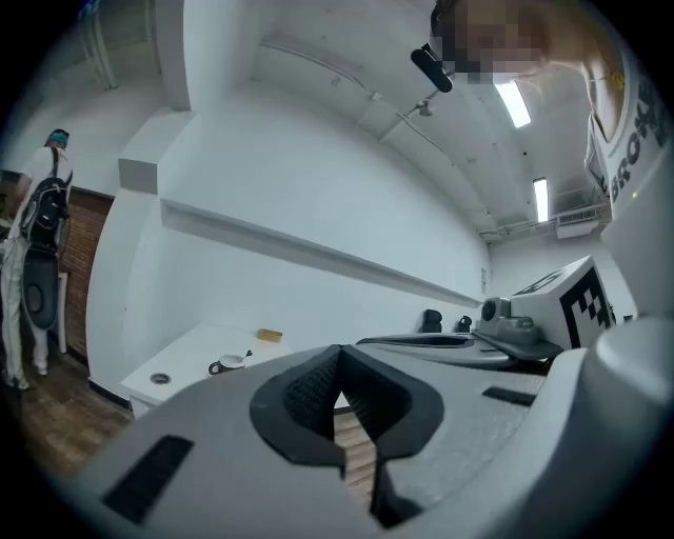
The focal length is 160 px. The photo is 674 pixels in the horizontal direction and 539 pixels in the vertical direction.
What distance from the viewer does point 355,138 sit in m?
1.553

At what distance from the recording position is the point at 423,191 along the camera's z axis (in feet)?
6.792

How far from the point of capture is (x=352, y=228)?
136.7 cm

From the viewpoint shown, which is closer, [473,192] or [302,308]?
[302,308]

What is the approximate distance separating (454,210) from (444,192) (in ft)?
1.340

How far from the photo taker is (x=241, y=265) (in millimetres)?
1059

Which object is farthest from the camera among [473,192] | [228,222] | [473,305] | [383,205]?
[473,305]

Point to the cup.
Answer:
(229,363)

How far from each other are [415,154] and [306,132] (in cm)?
159.1

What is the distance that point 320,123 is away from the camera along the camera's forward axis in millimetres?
1352

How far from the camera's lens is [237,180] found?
0.951 metres

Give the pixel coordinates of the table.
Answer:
(191, 363)

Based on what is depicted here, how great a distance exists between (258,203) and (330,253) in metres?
0.705

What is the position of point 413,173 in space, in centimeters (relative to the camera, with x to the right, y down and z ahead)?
(109.9, -140.8, 200.9)

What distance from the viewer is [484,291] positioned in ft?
9.796

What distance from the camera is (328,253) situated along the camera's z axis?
1.397 metres

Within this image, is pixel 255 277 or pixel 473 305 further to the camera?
pixel 473 305

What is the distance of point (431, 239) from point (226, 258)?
230.5 centimetres

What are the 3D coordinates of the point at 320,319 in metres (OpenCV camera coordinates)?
(-0.152, 0.431, 1.297)
